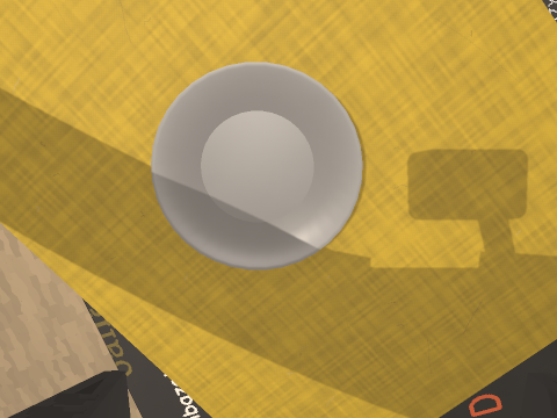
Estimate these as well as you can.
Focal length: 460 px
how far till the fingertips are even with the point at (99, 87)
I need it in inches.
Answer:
9.7 in
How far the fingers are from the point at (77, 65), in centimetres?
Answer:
29.6 cm
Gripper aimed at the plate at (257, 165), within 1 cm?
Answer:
no
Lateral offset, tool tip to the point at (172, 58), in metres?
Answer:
0.081 m left
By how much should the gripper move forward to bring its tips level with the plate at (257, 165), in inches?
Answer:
9.6 in
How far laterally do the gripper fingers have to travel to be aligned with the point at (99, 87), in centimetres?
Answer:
13.3 cm left
